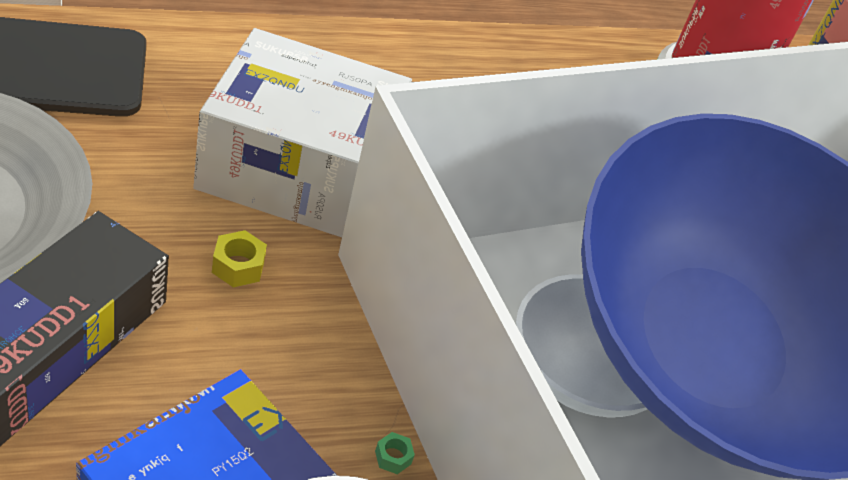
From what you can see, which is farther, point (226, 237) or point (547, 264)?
point (547, 264)

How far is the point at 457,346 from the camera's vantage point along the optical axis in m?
0.487

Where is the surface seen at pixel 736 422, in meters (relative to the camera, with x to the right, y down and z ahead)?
(0.155, 0.090, 0.553)

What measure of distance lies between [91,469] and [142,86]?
0.276m

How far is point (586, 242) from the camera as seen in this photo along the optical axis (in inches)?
20.12

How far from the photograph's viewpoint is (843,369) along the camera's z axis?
57.6cm

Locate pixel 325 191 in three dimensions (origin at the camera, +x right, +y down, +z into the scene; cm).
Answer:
(-5.3, -2.6, 60.4)

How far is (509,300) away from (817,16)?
199.1cm

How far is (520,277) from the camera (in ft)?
2.062

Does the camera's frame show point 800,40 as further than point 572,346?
Yes

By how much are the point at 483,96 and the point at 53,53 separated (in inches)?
10.97

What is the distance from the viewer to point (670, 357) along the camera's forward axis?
565 mm

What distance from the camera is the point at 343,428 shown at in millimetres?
539

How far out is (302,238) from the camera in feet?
2.031

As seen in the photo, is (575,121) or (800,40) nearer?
(575,121)

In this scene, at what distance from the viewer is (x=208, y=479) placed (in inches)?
18.72

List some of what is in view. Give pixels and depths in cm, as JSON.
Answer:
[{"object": "nut", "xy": [396, 444], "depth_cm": 53.4}, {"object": "box", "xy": [287, 130], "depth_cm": 59.0}]

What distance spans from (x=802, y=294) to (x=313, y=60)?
29.9 cm
